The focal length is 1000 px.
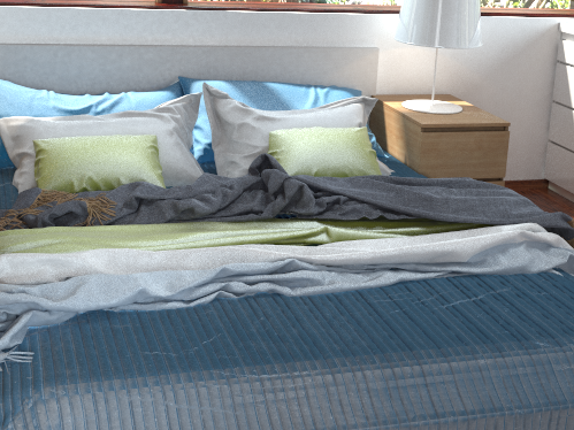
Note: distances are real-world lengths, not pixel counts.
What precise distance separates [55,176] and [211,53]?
3.77 ft

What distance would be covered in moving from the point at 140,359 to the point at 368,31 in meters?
2.61

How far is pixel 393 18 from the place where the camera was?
15.6ft

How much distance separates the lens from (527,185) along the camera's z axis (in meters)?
5.27

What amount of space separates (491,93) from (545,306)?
2227 millimetres

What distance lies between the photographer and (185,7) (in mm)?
4470

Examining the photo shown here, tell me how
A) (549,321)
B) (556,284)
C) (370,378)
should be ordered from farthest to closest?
(556,284) > (549,321) > (370,378)

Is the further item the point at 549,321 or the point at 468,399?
the point at 549,321

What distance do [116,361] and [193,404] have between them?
9.5 inches

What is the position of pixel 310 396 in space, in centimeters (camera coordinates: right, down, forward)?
(6, 44, 252)

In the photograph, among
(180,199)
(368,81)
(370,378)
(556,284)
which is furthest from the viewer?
(368,81)

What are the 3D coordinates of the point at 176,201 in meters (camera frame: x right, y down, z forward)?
(-0.37, -0.05, 3.35)

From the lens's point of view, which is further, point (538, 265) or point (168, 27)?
point (168, 27)

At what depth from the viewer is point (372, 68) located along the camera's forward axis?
4771 millimetres

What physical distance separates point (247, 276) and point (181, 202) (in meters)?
0.49

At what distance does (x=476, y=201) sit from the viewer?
3.50 m

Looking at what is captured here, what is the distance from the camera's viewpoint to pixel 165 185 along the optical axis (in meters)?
3.80

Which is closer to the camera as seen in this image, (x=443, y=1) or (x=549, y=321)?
(x=549, y=321)

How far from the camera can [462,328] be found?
9.33 ft

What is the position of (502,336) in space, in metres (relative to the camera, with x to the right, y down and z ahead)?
(0.59, 0.33, 2.81)

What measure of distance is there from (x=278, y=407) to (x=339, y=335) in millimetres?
346

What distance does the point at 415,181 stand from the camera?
3.70 meters

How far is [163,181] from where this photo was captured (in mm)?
3926
